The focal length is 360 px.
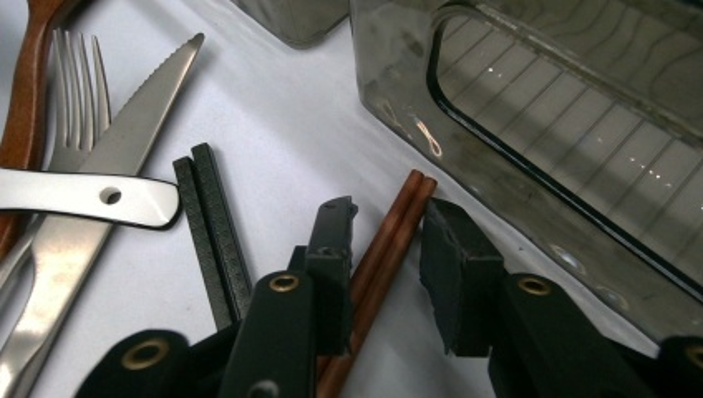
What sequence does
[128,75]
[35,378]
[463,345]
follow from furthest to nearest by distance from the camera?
[128,75], [35,378], [463,345]

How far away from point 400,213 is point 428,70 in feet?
0.12

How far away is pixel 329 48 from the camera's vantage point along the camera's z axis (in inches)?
5.74

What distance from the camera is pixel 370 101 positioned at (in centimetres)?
12.5

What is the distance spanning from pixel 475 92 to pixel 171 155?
0.373ft

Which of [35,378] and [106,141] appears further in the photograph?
[106,141]

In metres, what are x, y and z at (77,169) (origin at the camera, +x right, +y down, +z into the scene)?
(-0.099, -0.010, 0.129)

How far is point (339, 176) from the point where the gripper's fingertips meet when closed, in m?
0.02

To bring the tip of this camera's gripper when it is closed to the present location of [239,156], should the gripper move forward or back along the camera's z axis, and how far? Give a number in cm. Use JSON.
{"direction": "forward", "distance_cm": 1.8}

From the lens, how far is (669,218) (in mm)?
107

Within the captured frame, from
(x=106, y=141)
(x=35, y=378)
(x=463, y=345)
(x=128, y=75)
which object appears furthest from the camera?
(x=128, y=75)

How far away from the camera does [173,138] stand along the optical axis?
0.448ft

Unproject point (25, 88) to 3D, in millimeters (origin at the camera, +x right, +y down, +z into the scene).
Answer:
(-127, -43, 140)

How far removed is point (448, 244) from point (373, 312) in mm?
39

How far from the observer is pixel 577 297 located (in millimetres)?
103

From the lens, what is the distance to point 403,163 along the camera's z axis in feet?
0.41

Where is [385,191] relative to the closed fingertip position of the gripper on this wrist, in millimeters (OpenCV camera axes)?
(3, -9, 8)

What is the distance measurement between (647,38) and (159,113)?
13.8cm

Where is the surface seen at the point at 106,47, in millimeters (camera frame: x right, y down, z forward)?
(-108, -67, 158)

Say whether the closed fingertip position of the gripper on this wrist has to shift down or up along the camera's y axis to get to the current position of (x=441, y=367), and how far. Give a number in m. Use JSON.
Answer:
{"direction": "down", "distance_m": 0.040}

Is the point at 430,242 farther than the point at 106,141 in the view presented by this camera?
No

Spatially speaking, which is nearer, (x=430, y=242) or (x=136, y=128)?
(x=430, y=242)

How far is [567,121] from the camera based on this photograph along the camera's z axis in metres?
0.12

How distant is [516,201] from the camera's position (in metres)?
0.10

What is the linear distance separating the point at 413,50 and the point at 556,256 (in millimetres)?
70

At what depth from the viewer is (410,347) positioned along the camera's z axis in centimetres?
10.2

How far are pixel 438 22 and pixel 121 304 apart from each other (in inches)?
4.80
